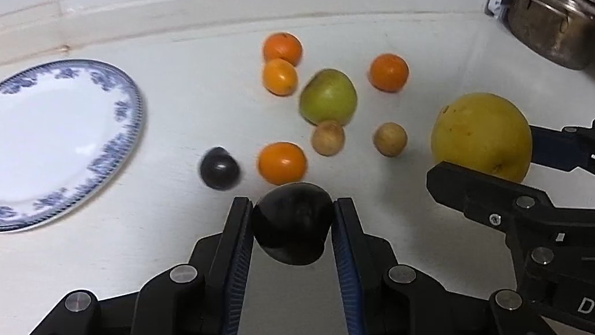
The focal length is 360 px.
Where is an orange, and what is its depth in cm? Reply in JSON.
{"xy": [281, 161], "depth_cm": 24.3}
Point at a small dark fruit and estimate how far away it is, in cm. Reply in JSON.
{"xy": [220, 172], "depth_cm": 23.7}
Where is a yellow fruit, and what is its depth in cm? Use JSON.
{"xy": [481, 133], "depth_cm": 13.5}
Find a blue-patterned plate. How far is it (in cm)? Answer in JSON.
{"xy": [53, 133], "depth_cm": 26.6}
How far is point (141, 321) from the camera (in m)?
0.060
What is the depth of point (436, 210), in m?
0.248
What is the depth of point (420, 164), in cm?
28.4
